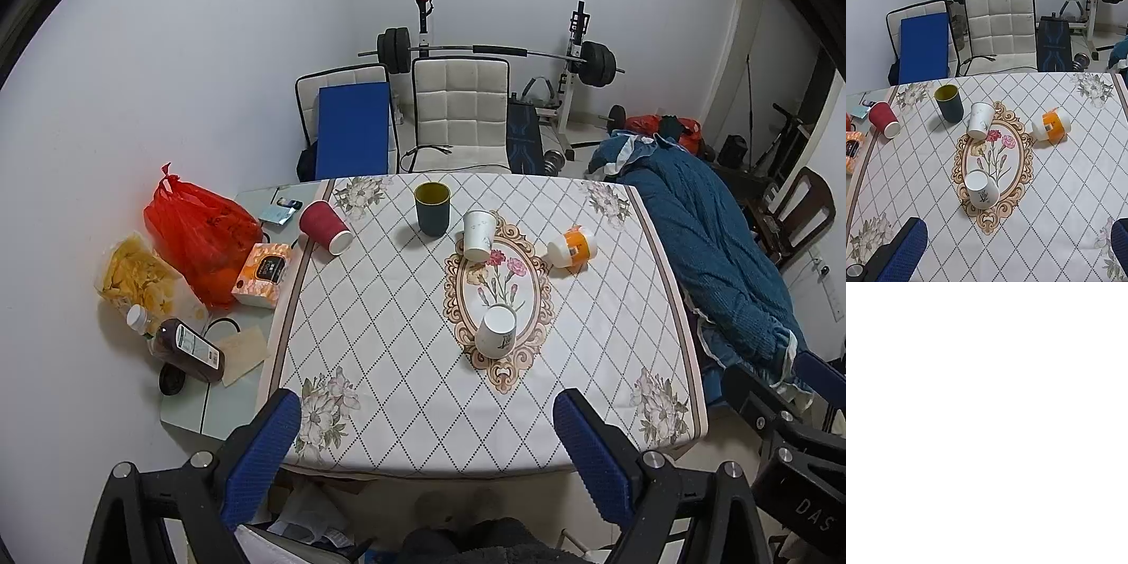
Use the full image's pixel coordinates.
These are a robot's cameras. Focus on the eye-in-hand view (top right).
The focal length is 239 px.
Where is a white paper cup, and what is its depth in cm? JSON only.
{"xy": [980, 120], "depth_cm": 64.6}
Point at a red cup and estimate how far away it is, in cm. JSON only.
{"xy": [883, 119], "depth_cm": 66.6}
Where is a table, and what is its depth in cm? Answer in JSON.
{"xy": [1059, 239], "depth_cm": 51.5}
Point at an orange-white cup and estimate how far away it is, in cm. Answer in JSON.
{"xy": [1051, 125], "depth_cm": 61.5}
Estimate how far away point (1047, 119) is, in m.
0.618
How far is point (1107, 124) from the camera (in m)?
0.690
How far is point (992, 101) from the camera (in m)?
0.763
